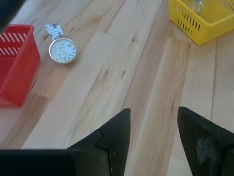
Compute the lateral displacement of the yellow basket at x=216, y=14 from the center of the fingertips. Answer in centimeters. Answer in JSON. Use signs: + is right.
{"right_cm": 15.0}
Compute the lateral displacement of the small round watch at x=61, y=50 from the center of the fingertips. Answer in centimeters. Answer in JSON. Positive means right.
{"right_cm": -13.2}
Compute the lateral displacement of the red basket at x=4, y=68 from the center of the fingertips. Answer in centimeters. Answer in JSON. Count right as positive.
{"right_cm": -22.4}
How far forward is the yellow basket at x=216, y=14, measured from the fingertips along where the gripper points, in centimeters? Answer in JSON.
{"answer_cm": 28.3}
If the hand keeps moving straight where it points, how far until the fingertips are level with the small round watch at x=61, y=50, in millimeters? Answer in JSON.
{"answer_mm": 160}
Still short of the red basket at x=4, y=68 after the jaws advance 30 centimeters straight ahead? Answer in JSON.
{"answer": false}
